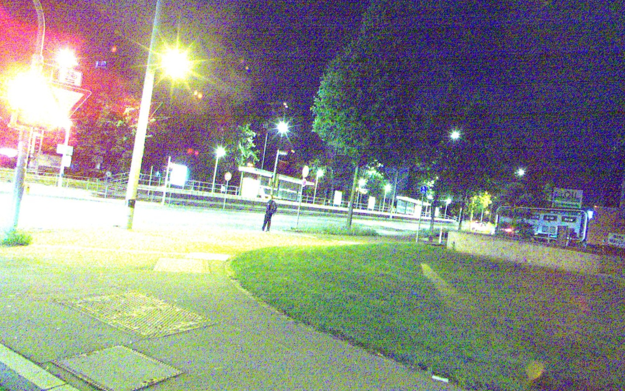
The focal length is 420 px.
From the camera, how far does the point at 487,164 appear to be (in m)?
40.2

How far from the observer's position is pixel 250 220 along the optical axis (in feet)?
90.0

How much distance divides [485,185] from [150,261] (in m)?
40.5

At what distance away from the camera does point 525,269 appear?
6550mm

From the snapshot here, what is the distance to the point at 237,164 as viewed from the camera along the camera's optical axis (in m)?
57.2

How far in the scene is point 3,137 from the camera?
153ft

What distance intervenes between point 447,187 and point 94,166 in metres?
53.3

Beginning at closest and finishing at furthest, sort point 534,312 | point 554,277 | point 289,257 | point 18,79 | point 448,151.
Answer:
point 534,312
point 554,277
point 289,257
point 448,151
point 18,79

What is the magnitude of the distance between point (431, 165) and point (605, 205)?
116 feet

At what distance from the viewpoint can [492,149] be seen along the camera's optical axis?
1706 inches

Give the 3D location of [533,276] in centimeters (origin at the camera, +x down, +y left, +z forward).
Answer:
(121, -347, 629)

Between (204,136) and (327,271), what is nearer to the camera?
(327,271)

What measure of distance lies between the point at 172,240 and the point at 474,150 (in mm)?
29392

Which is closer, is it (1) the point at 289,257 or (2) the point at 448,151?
(1) the point at 289,257

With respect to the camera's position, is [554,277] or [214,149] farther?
[214,149]

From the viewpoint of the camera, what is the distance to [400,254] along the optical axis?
806cm

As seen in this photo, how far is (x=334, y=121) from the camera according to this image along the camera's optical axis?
24370 mm

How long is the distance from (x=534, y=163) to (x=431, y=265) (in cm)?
7090

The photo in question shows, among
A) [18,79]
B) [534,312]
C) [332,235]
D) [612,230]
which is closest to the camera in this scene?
[534,312]

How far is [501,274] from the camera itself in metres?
6.34

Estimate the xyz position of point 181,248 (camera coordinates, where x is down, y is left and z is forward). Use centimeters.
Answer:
(124, 314, 1032)

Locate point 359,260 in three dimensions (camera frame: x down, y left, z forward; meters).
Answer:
(1.17, -0.88, 7.75)

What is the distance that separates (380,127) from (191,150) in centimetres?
4815
